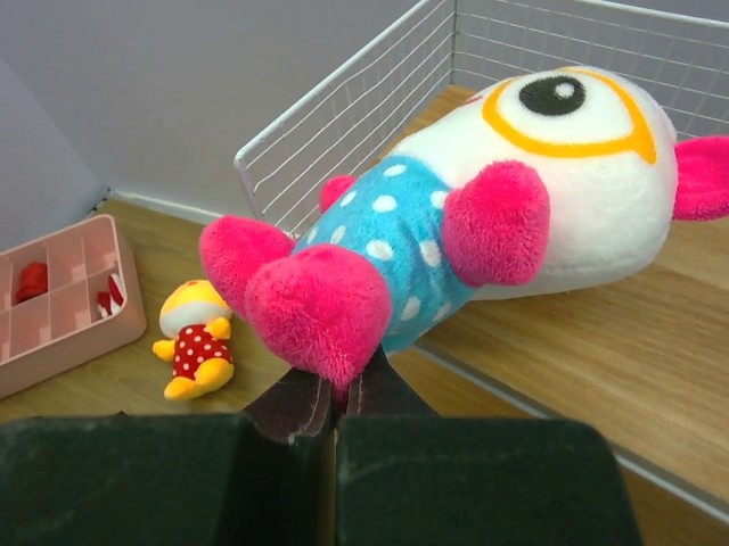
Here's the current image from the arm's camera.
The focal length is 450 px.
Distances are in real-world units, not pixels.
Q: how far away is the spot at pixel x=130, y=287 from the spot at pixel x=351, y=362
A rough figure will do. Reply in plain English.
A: Straight-line distance, the spot at pixel x=351, y=362 to the spot at pixel x=130, y=287: 28 inches.
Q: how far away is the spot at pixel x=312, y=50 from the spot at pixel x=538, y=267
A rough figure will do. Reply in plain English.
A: Straight-line distance, the spot at pixel x=538, y=267 to the spot at pixel x=312, y=50: 18 inches.
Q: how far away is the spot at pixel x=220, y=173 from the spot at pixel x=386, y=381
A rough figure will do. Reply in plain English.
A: Straight-line distance, the spot at pixel x=386, y=381 to the spot at pixel x=220, y=173: 29 inches.
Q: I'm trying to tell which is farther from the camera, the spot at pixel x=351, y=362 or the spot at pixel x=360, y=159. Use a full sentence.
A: Between the spot at pixel x=351, y=362 and the spot at pixel x=360, y=159, the object deeper in the scene is the spot at pixel x=360, y=159.
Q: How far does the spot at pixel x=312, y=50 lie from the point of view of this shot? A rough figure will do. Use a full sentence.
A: From the lens, the spot at pixel x=312, y=50 is about 20 inches away.
